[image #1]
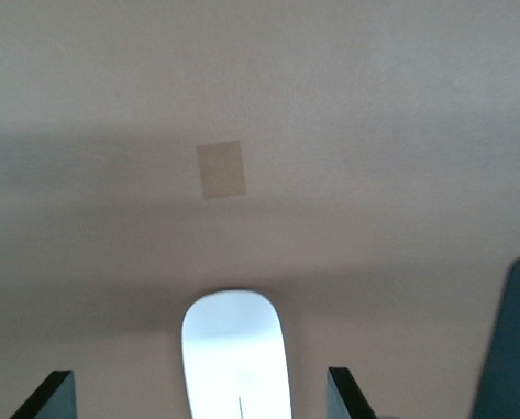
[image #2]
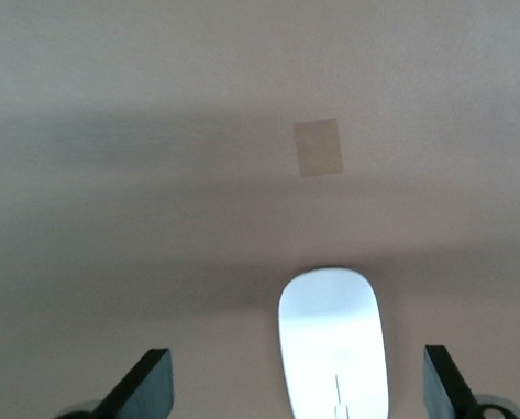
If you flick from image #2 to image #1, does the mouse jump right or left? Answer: Left
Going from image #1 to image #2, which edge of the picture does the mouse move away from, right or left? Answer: Left
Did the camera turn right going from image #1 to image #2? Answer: No
